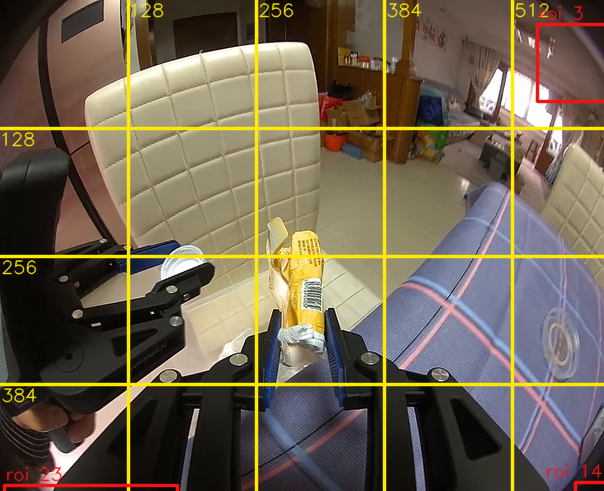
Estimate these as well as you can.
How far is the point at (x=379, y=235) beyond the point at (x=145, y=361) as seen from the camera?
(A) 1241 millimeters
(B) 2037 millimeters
A
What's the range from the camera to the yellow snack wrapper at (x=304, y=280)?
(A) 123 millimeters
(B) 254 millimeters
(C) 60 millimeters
A
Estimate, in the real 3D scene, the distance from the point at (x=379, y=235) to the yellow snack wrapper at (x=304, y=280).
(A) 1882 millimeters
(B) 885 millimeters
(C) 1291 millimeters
C
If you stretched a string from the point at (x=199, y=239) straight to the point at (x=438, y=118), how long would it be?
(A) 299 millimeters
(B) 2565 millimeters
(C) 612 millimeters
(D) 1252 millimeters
B
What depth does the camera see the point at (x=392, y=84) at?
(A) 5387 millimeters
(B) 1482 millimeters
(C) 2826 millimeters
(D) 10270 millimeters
B
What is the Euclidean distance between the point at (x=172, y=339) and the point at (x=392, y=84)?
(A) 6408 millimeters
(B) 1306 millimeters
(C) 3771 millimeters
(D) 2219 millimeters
D
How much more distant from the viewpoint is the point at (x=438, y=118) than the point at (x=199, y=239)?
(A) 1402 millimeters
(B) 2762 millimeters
A
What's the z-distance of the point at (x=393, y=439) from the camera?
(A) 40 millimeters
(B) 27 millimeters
A
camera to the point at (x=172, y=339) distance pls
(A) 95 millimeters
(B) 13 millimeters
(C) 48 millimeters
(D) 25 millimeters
A
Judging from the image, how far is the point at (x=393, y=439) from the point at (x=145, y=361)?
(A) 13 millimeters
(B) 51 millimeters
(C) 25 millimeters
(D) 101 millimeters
D
